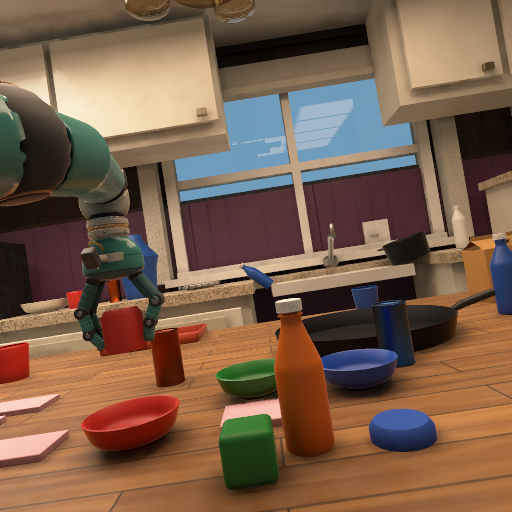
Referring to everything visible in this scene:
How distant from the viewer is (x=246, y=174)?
2983mm

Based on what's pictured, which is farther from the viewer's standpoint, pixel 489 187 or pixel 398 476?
pixel 489 187

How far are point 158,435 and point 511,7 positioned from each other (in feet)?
9.928

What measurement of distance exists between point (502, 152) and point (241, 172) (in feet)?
6.226

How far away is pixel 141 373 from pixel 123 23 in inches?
95.42

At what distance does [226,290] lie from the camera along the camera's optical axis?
2171mm

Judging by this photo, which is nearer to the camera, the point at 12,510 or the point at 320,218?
the point at 12,510

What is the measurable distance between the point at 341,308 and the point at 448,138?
1.404 meters

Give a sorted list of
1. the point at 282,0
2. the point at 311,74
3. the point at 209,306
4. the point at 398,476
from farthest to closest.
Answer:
the point at 311,74 → the point at 282,0 → the point at 209,306 → the point at 398,476

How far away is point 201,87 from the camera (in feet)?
8.070

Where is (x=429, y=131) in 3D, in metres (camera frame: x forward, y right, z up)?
(3.071, 1.289, 0.925)

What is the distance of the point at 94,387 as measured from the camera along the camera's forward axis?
1.011 m

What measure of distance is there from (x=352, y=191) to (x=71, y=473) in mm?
2728

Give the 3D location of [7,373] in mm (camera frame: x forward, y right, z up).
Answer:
(1250, -751, -355)

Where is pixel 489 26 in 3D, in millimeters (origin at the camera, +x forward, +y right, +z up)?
(2442, 1379, 1356)

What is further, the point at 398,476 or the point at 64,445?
the point at 64,445

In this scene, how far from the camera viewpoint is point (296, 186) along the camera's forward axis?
9.760 ft

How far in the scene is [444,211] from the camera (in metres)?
2.972

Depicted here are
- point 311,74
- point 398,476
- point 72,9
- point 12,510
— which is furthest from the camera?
point 311,74

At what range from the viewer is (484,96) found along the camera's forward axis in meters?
2.572

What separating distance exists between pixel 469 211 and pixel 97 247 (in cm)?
283.7

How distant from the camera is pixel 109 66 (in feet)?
8.113

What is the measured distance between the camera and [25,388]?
112.8 centimetres
